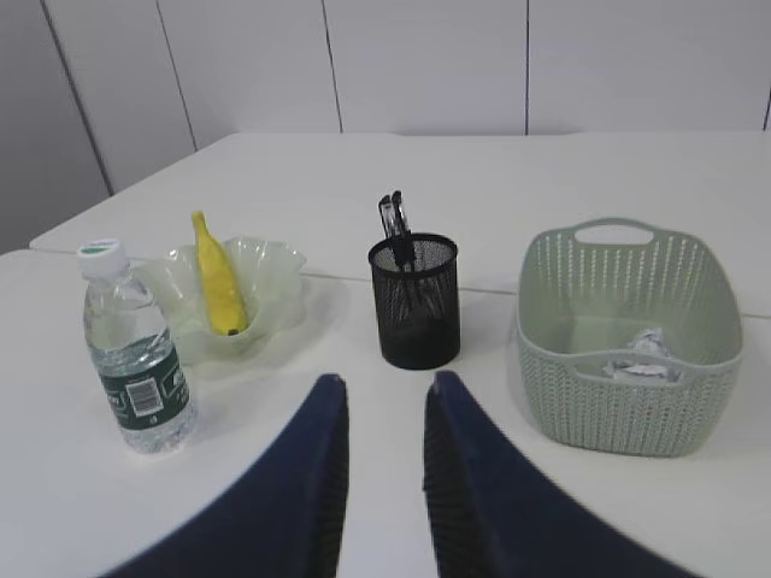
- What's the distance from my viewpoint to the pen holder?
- 51.8 cm
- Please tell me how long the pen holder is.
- 13.0 cm
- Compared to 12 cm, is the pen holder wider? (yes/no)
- no
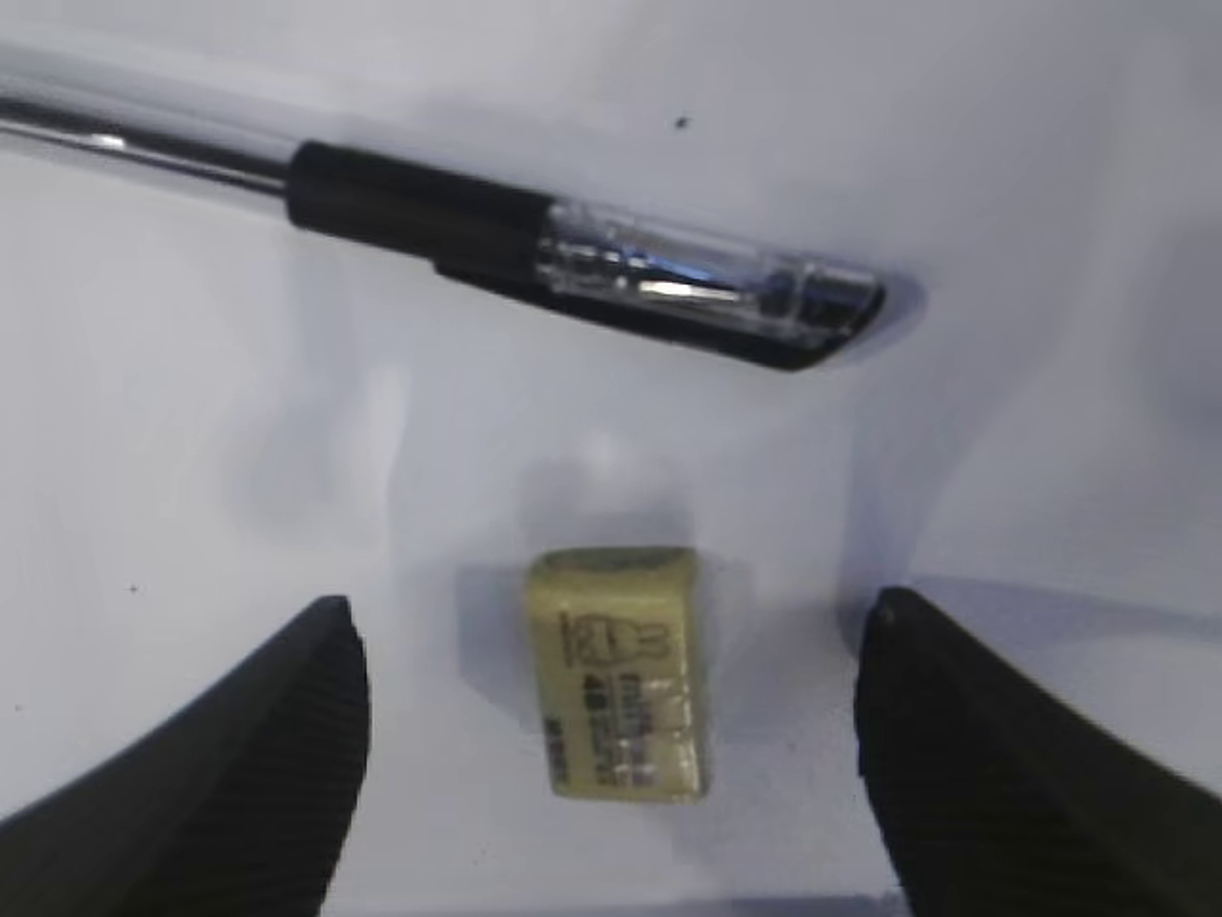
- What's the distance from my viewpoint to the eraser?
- 11.9 cm
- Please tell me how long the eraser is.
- 3.3 cm
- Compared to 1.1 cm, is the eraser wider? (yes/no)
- yes
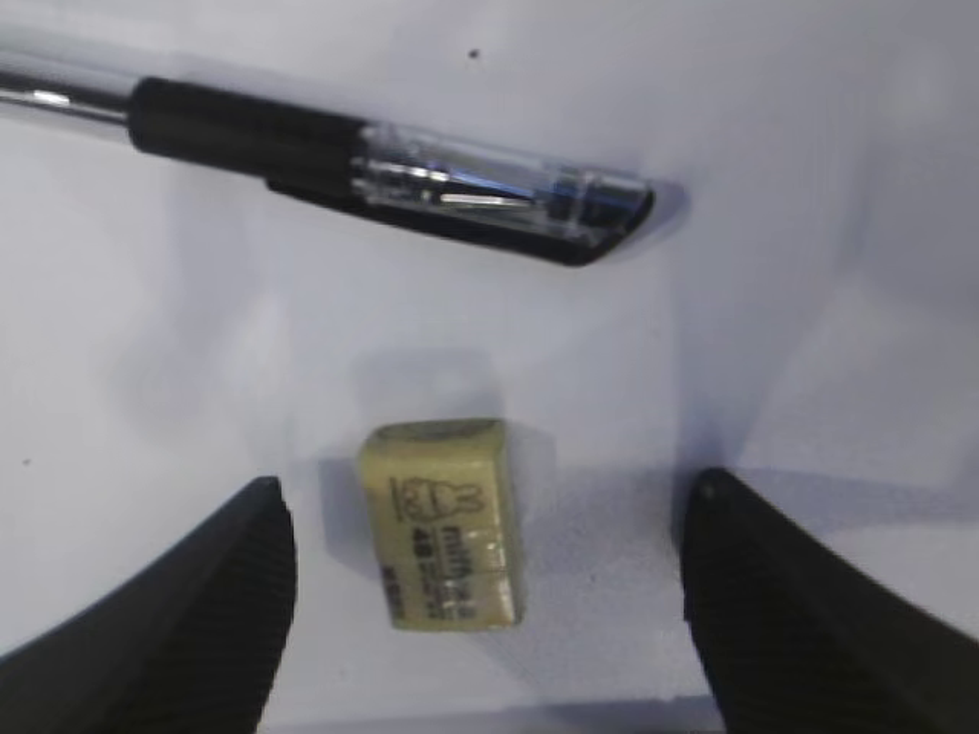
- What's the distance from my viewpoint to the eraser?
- 11.2 cm
